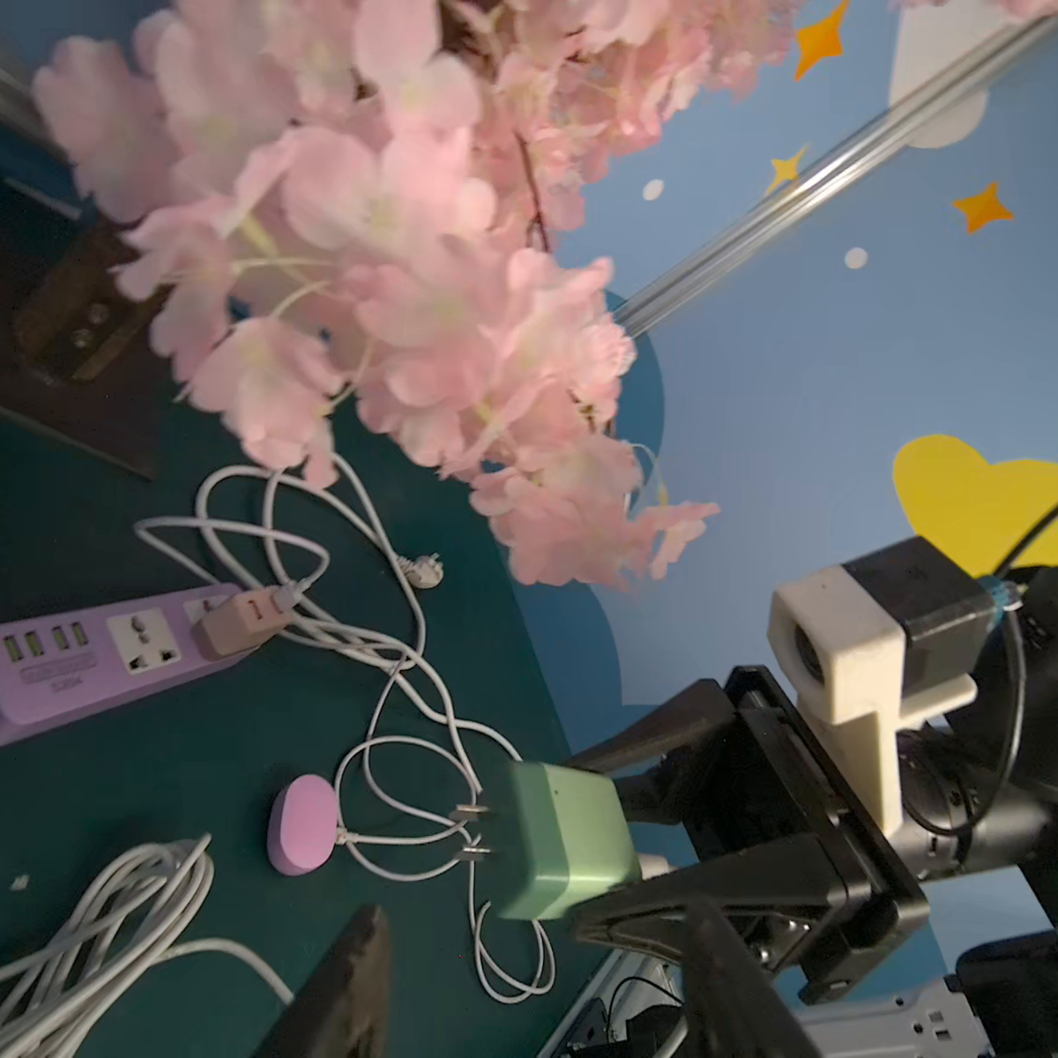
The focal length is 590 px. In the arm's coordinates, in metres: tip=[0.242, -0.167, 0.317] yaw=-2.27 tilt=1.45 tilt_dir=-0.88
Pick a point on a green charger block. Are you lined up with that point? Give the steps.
Green charger block: pixel (559, 841)
Spot straight below the gripper: left of the picture
Gap right in the picture ≈ 0.058 m
Gap up in the picture ≈ 0.046 m
Picture right, in the arm's axes = (cos(yaw), sin(yaw)) = (cos(-2.27), sin(-2.27)) = (-0.644, -0.765)
Picture up, in the arm's axes = (-sin(yaw), cos(yaw)) = (0.765, -0.644)
Move = gap right × picture right + gap up × picture up = 0.058 × (-0.644, -0.765) + 0.046 × (0.765, -0.644) = (-0.002, -0.074) m
Goal = tip + move = (0.242, -0.167) + (-0.002, -0.074) = (0.240, -0.241) m
Distance to move = √((-0.002)² + (-0.074)²) = 0.074 m
Lined up (within 0.02 m)? 0.074 ≥ 0.02, so no
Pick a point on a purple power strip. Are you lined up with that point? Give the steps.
Purple power strip: pixel (86, 659)
Spot straight below the gripper: left of the picture
Gap right in the picture ≈ -0.029 m, after correcting for the viewing angle (in raw pixels, the point is right of the landing spot)
Gap up in the picture ≈ 0.176 m
Picture right, in the arm's axes = (cos(yaw), sin(yaw)) = (cos(-2.27), sin(-2.27)) = (-0.644, -0.765)
Picture up, in the arm's axes = (-sin(yaw), cos(yaw)) = (0.765, -0.644)
Move = gap right × picture right + gap up × picture up = -0.029 × (-0.644, -0.765) + 0.176 × (0.765, -0.644) = (0.153, -0.091) m
Goal = tip + move = (0.242, -0.167) + (0.153, -0.091) = (0.395, -0.258) m
Distance to move = √(0.153² + (-0.091)²) = 0.178 m
Lined up (within 0.02 m)? 0.178 ≥ 0.02, so no
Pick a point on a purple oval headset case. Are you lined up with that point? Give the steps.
Purple oval headset case: pixel (301, 825)
Spot straight below the gripper: left of the picture
Gap right in the picture ≈ 0.130 m
Gap up in the picture ≈ 0.164 m
Picture right, in the arm's axes = (cos(yaw), sin(yaw)) = (cos(-2.27), sin(-2.27)) = (-0.644, -0.765)
Picture up, in the arm's axes = (-sin(yaw), cos(yaw)) = (0.765, -0.644)
Move = gap right × picture right + gap up × picture up = 0.130 × (-0.644, -0.765) + 0.164 × (0.765, -0.644) = (0.042, -0.205) m
Goal = tip + move = (0.242, -0.167) + (0.042, -0.205) = (0.284, -0.372) m
Distance to move = √(0.042² + (-0.205)²) = 0.209 m
Lined up (within 0.02 m)? 0.209 ≥ 0.02, so no
